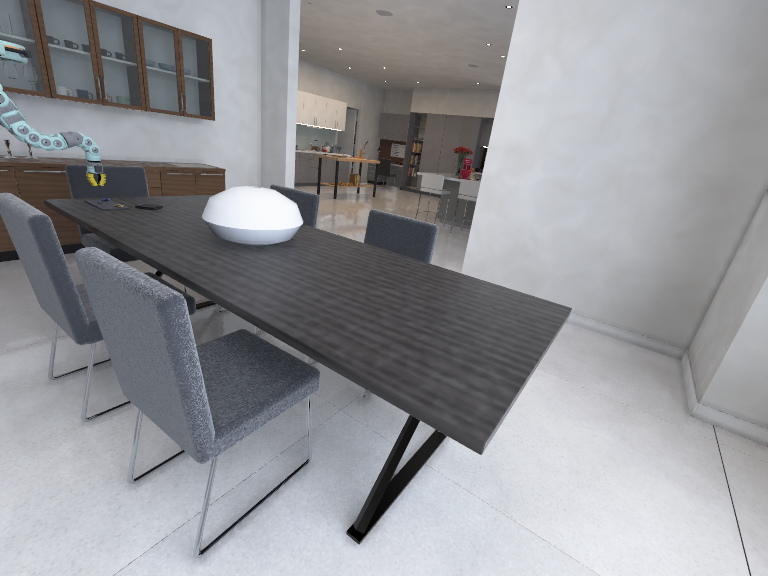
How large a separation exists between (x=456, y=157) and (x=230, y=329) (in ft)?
31.94

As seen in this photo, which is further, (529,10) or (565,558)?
(529,10)

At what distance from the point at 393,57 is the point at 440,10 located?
315.6 cm

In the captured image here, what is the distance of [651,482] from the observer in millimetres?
1667

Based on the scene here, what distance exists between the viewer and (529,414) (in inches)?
79.28

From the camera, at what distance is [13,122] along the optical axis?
5.543 ft

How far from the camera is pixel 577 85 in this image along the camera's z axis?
9.392 ft

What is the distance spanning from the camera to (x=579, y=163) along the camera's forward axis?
9.757 feet

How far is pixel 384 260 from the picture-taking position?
1803 millimetres

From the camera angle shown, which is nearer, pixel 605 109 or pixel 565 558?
pixel 565 558

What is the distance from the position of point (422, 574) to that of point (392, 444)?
0.55 metres

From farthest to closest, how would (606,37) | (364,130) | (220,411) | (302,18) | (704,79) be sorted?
(364,130), (302,18), (606,37), (704,79), (220,411)

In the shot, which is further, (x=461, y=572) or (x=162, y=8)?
(x=162, y=8)

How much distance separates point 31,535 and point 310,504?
2.835 ft

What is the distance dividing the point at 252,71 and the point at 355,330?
4.82 meters

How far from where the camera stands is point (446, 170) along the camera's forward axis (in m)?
10.96

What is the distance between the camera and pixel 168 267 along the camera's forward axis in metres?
1.37

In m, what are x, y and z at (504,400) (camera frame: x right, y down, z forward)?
(0.286, 0.267, 0.864)

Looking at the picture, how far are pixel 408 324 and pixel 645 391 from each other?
6.911 feet

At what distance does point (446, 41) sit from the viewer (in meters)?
6.14

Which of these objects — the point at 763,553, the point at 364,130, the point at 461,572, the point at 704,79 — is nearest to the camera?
the point at 461,572

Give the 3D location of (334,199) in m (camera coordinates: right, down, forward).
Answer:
(-1.139, -2.036, 8.371)

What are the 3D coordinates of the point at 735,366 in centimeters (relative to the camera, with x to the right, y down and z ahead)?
(195.3, 43.6, 202.2)
